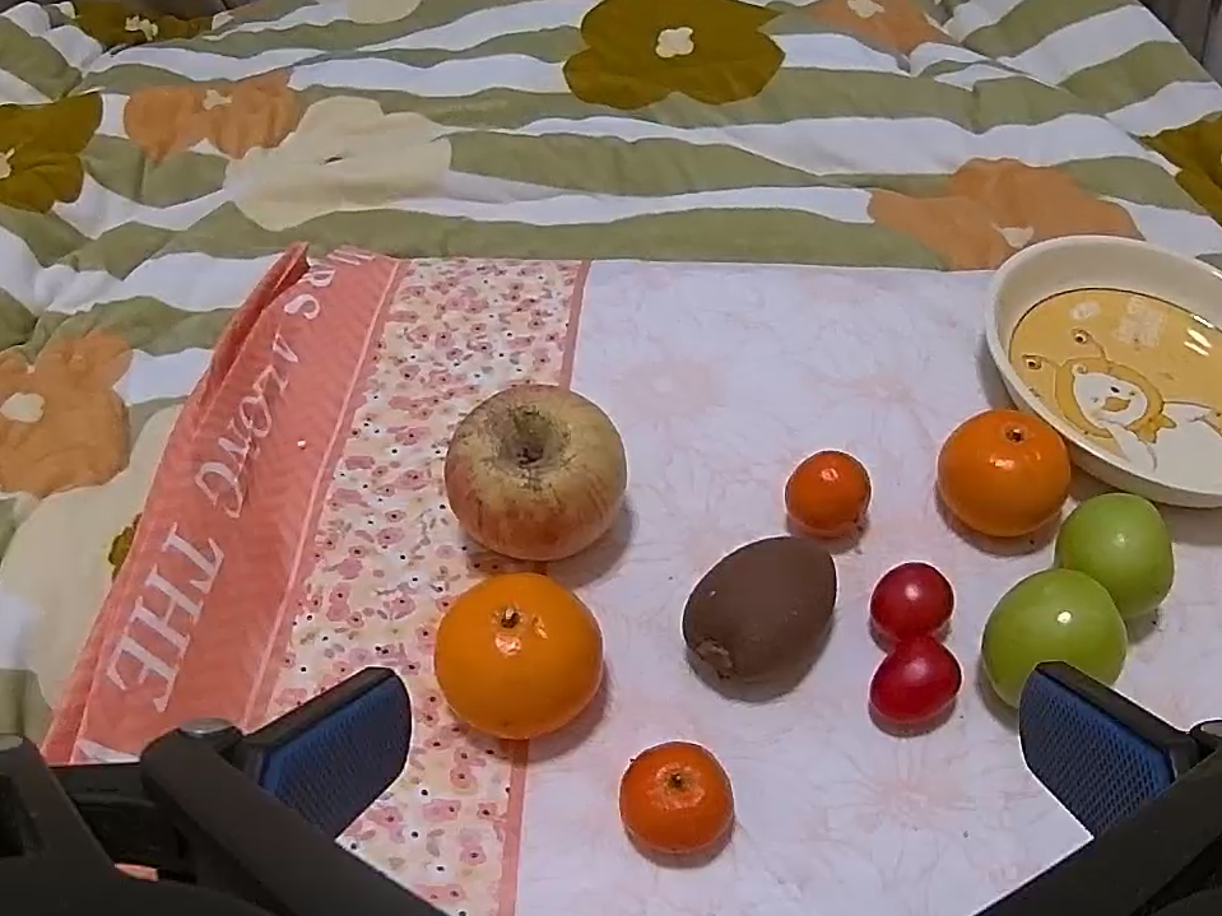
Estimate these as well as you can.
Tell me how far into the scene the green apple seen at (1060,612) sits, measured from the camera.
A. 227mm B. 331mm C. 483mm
B
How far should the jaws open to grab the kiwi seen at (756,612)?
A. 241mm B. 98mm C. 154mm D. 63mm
D
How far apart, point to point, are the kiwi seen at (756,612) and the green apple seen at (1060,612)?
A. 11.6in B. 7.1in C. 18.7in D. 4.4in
D
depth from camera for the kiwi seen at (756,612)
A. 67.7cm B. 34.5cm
B
